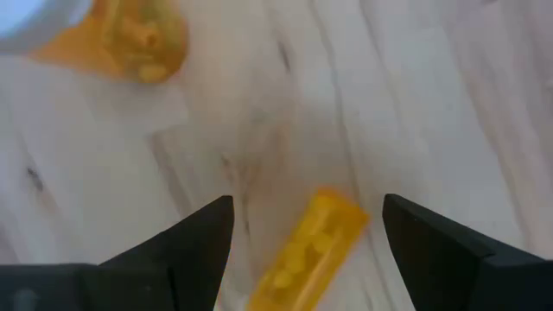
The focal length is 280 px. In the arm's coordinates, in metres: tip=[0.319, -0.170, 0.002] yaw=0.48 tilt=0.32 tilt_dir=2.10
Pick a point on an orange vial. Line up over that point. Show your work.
Orange vial: pixel (308, 242)
Going straight down, the gripper lands at: (305, 203)
Offset right in the image ≈ 0.000 m
Offset up in the image ≈ -0.015 m
Image right, in the arm's axes = (cos(yaw), sin(yaw)) = (cos(0.48), sin(0.48)) = (0.887, 0.462)
Image up, in the arm's axes = (-sin(yaw), cos(yaw)) = (-0.462, 0.887)
Move = offset right × image right + offset up × image up = 0.000 × (0.887, 0.462) + (-0.015) × (-0.462, 0.887) = (0.007, -0.013) m
New position = tip + move = (0.319, -0.170) + (0.007, -0.013) = (0.326, -0.183) m
Distance to move = √(0.007² + (-0.013)²) = 0.015 m
Lined up before moving (within 0.02 m)? 0.015 < 0.02, so yes
